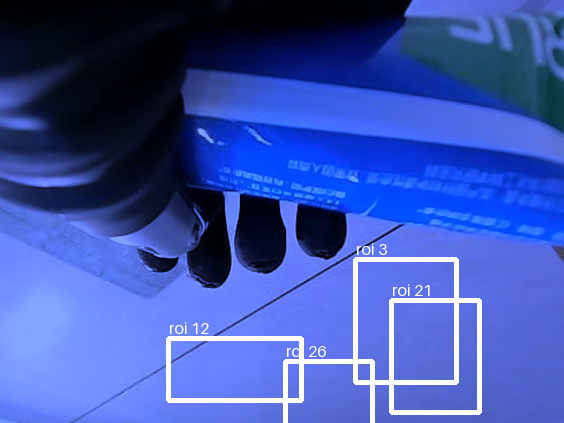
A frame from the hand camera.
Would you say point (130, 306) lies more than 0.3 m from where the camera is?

yes

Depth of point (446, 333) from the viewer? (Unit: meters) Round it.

around 0.70 m

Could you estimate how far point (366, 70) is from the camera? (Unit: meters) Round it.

around 0.08 m

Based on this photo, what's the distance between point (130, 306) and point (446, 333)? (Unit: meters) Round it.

around 0.58 m

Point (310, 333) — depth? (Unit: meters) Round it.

around 0.69 m

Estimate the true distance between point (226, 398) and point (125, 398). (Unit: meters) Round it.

around 0.25 m

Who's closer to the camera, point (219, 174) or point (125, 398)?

point (219, 174)

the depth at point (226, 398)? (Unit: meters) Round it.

around 0.83 m

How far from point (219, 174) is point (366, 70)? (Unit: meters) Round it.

around 0.04 m

